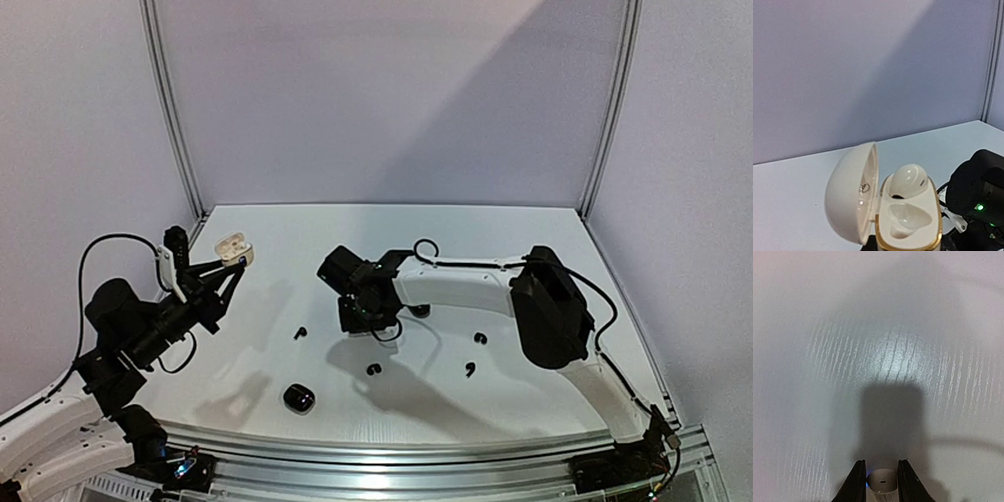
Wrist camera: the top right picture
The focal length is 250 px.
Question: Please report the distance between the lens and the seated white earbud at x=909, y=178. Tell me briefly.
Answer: The camera is separated from the seated white earbud at x=909, y=178 by 9.3 cm.

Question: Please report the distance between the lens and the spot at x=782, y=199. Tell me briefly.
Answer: The camera is separated from the spot at x=782, y=199 by 48.8 cm.

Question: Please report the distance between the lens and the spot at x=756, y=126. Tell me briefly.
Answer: The camera is separated from the spot at x=756, y=126 by 56.9 cm.

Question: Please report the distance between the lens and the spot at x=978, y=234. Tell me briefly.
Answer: The camera is separated from the spot at x=978, y=234 by 26.4 cm.

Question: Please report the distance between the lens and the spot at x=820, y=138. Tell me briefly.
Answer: The camera is separated from the spot at x=820, y=138 by 67.4 cm.

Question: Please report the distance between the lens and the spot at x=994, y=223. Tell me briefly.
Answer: The camera is separated from the spot at x=994, y=223 by 21.5 cm.

